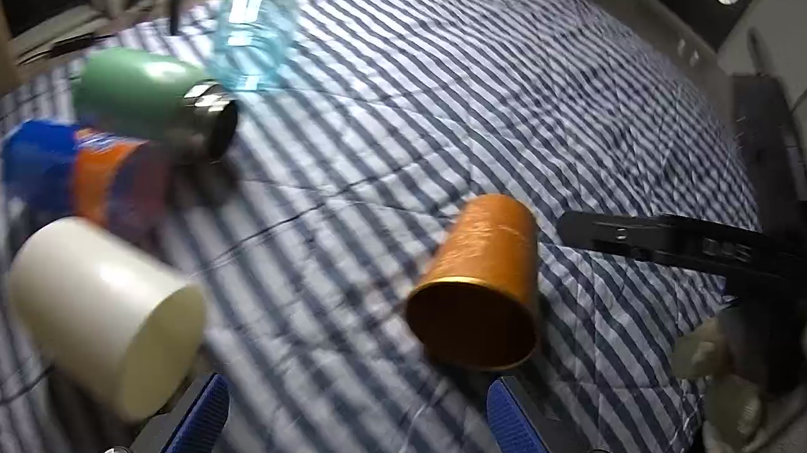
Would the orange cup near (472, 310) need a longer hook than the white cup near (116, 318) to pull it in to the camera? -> yes
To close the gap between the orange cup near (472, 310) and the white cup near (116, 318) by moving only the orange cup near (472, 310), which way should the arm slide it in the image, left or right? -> left
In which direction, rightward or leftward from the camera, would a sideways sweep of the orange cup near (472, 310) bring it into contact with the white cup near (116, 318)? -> leftward
